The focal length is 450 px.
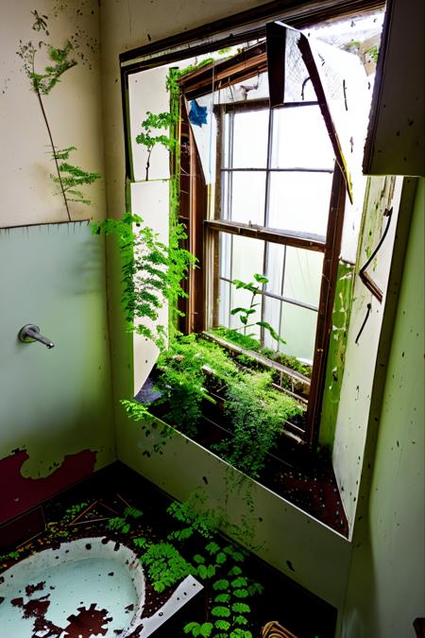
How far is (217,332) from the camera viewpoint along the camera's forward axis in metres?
2.37

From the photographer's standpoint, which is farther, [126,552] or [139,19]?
[126,552]

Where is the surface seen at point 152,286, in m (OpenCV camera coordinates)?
(-0.31, -0.17, 2.32)

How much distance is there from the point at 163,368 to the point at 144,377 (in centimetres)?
33

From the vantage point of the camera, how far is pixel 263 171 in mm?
2064

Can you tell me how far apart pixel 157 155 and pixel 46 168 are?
54 centimetres

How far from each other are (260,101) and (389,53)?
1.04 meters

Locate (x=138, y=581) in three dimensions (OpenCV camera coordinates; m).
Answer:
(-0.35, 1.26, 2.15)

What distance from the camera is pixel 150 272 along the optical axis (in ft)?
7.27

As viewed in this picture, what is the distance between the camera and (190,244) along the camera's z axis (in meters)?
2.40

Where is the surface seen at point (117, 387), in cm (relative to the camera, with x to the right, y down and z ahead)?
(-57, 41, 269)

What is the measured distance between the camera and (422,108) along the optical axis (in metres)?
0.99

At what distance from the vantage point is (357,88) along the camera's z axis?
1478 mm

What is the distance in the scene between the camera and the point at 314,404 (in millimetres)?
1972

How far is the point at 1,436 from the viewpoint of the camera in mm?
2271

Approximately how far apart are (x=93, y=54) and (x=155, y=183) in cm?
65

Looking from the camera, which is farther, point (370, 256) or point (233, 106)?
point (233, 106)

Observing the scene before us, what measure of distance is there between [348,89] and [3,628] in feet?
8.41

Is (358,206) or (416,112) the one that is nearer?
(416,112)

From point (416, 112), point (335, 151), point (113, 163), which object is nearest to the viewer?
point (416, 112)

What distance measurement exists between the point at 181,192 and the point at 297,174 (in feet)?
2.24

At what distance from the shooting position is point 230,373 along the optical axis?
217cm

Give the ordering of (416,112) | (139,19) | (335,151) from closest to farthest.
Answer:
(416,112) < (335,151) < (139,19)
